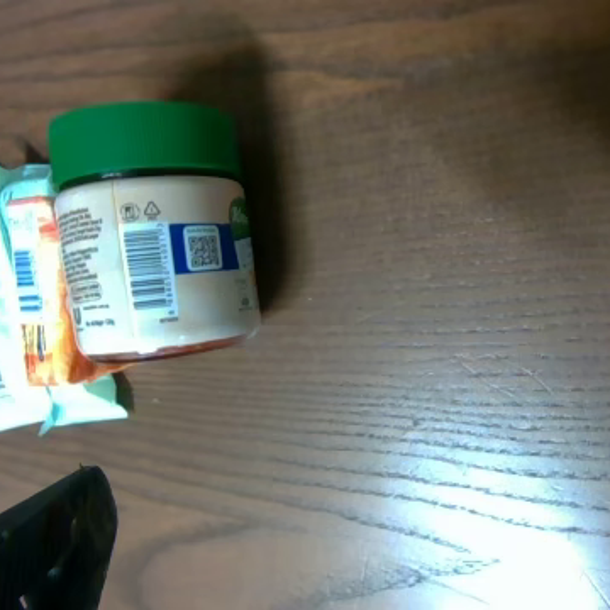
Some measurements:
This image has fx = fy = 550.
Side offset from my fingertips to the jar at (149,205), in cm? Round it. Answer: 7 left
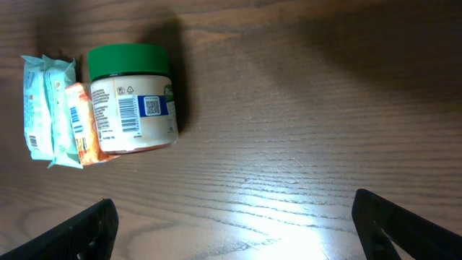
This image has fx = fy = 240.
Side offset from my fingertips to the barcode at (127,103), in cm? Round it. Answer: 8 left
